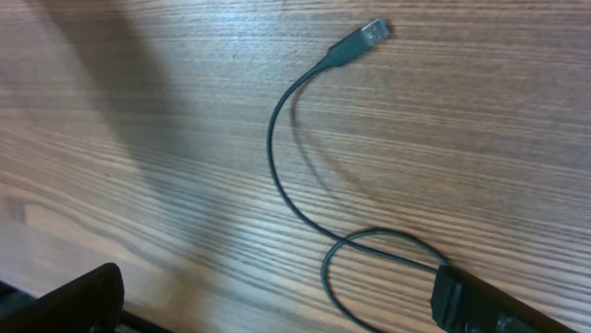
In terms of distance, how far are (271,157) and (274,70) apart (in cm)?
6.9

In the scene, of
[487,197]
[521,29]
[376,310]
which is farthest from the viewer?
[376,310]

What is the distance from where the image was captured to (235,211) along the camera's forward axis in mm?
297

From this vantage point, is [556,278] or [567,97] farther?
[556,278]

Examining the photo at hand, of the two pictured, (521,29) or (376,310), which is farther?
(376,310)

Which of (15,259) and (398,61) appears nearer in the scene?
(398,61)

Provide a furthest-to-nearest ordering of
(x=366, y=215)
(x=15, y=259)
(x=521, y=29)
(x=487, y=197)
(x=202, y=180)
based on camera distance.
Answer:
(x=15, y=259) > (x=202, y=180) > (x=366, y=215) > (x=487, y=197) > (x=521, y=29)

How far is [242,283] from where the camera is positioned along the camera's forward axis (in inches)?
12.69

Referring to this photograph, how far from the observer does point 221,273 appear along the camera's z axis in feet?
1.081

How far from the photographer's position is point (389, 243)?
0.250 metres

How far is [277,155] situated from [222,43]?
9.7 centimetres

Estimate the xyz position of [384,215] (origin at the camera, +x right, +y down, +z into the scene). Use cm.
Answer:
(6.5, 3.6, 24.5)

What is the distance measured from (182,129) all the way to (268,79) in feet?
0.327

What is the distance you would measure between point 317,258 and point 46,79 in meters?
0.340

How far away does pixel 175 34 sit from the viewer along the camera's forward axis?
262mm

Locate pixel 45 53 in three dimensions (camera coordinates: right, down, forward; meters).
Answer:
(-0.261, -0.118, 0.327)

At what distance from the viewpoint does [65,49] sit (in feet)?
1.032

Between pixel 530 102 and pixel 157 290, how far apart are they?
1.300 feet

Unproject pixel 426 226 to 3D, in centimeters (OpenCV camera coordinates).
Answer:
(9.2, 4.3, 23.6)

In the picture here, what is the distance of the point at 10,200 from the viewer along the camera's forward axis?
44.7 centimetres

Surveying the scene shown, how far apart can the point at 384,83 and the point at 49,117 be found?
0.365 meters

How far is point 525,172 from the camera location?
0.203 meters

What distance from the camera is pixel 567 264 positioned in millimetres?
211
